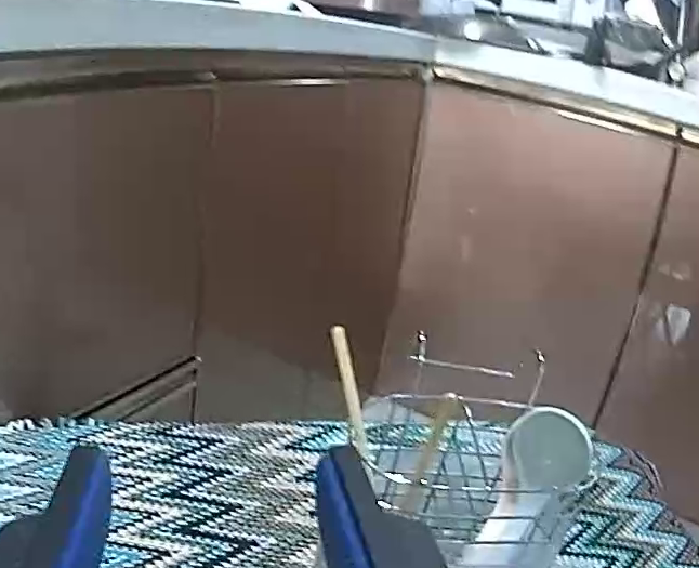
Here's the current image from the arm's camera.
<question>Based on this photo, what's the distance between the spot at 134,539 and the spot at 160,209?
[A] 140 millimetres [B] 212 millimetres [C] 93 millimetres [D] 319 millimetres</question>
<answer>D</answer>
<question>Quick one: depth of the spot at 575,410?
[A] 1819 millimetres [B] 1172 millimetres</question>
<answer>B</answer>
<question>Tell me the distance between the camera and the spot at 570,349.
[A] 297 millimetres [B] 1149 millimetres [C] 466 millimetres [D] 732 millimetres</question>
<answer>B</answer>
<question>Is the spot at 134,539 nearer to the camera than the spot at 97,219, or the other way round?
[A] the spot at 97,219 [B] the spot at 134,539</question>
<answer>B</answer>
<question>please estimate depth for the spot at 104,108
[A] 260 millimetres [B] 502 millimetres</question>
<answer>B</answer>
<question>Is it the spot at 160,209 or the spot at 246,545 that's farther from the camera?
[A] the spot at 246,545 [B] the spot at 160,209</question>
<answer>B</answer>
